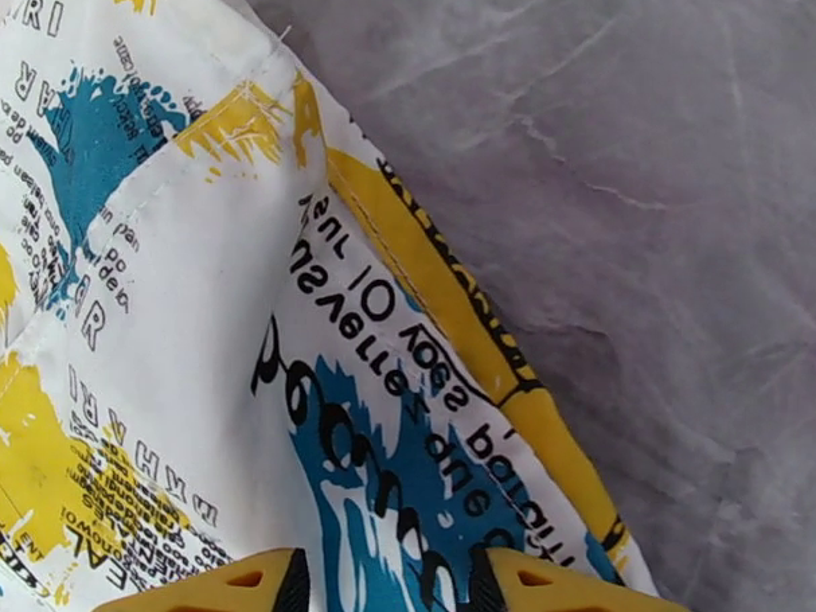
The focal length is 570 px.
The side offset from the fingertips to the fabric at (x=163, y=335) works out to 4.2 cm left.
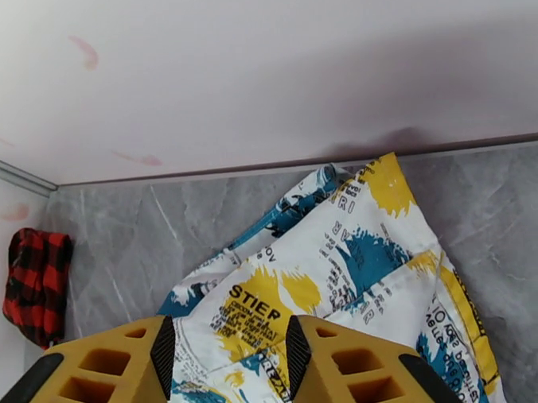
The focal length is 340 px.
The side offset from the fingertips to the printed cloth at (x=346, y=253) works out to 7.6 cm right.
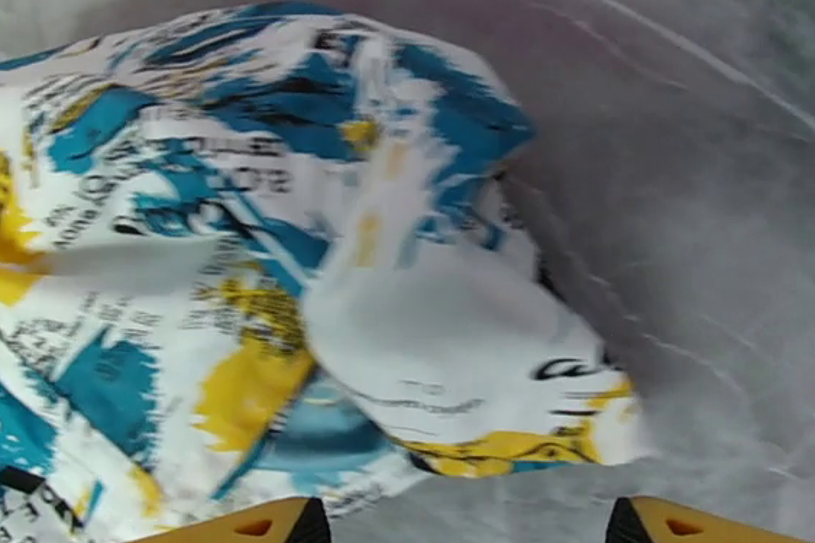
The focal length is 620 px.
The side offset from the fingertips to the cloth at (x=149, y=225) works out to 9.1 cm left.
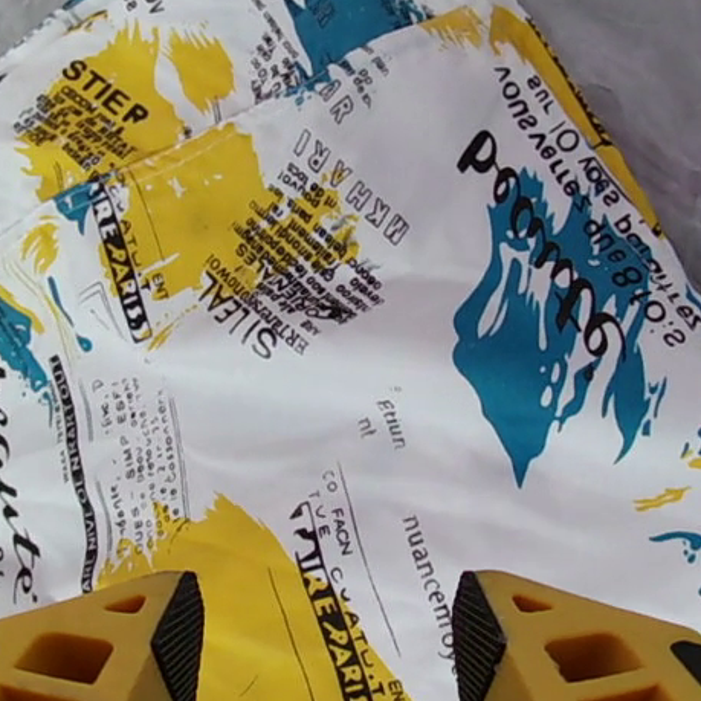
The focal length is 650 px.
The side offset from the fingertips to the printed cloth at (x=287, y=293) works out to 1.3 cm left.
